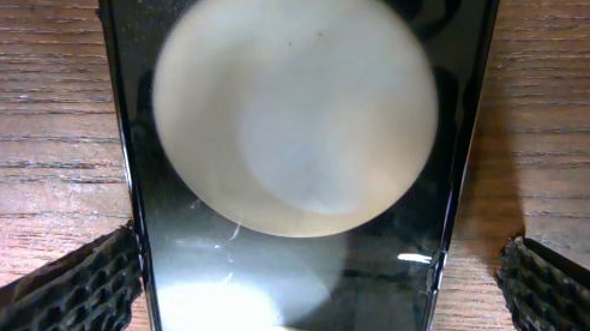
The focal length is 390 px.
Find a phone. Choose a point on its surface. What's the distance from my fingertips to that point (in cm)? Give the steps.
Where the fingertips would meet: at (326, 256), depth ≈ 9.5 cm
Phone: at (238, 280), depth ≈ 10.2 cm
Forward = object depth − fingertip depth = 10.2 − 9.5 = 0.7 cm
Right of the fingertips ≈ -2.3 cm
Down from the fingertips ≈ 0.9 cm
Total distance = √(forward² + right² + down²) = √(0.7² + (-2.3)² + 0.9²) = 2.6 cm
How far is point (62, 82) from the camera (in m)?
0.084
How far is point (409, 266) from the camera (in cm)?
10.0
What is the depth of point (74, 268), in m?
0.073
